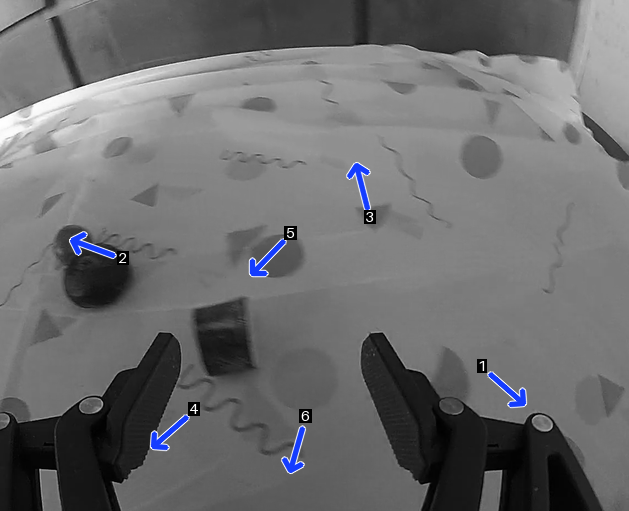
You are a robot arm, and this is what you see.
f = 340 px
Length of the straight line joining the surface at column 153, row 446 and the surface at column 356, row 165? About 8.7 in.
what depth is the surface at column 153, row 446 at About 4.8 in.
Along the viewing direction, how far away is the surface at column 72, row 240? About 6.9 in.
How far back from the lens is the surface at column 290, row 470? About 4.7 in.
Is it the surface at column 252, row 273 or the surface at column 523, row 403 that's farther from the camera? The surface at column 252, row 273.
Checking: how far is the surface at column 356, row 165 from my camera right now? About 9.6 in.
